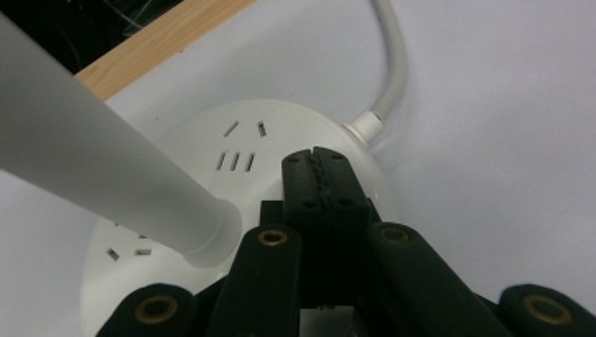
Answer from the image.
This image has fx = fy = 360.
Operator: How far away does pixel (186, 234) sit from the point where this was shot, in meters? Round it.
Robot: 0.10 m
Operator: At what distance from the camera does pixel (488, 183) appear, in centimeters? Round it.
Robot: 13 cm
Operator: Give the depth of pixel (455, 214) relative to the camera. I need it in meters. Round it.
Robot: 0.12 m
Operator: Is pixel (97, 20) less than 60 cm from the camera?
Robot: nope
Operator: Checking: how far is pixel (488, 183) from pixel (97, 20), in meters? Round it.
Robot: 1.52 m
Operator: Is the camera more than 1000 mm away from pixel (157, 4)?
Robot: yep
